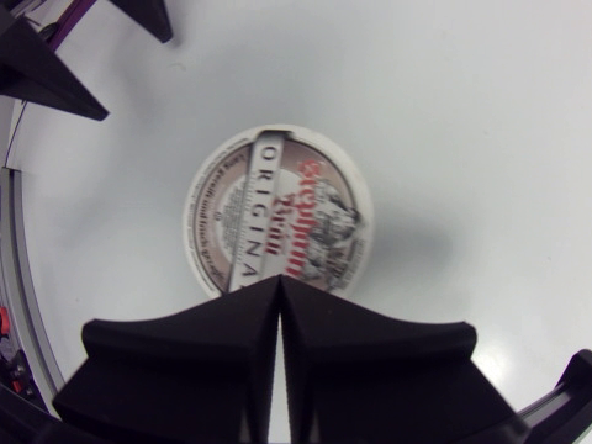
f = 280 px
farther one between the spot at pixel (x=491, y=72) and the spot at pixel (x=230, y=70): The spot at pixel (x=230, y=70).
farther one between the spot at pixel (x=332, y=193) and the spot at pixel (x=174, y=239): The spot at pixel (x=174, y=239).
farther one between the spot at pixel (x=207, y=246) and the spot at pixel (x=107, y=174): The spot at pixel (x=107, y=174).
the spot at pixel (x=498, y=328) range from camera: 99 mm.
